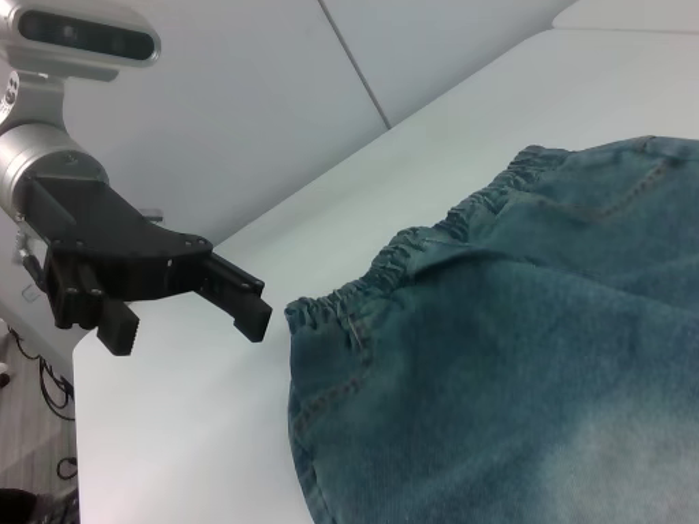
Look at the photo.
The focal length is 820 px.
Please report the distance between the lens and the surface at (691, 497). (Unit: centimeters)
The depth is 33.7 cm.
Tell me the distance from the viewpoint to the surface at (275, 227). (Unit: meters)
I'd say 0.837 m.
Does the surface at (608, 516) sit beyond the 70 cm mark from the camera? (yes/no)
No
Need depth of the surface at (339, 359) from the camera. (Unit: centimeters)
The camera is 54.8 cm from the surface at (339, 359).
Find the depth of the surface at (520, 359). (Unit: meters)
I'd estimate 0.456 m.
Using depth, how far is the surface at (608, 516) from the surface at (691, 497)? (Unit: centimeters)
The distance is about 3.4 cm.
